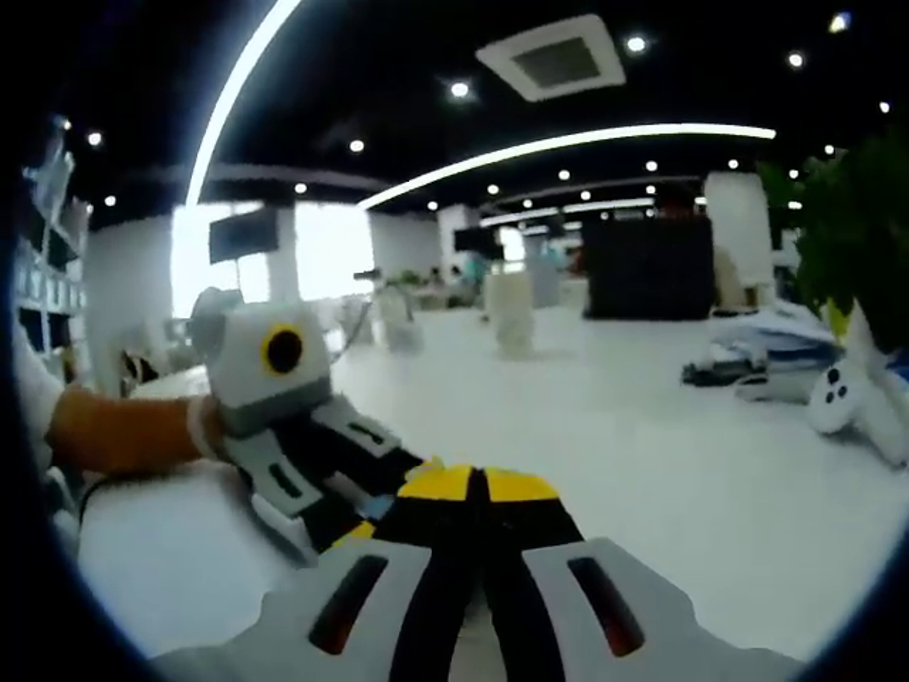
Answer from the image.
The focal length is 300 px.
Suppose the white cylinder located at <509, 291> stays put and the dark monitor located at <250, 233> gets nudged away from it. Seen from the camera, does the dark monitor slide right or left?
left
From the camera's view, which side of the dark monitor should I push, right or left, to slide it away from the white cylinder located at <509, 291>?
right
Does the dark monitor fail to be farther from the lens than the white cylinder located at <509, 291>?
no
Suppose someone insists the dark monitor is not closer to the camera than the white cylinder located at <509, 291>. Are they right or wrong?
right
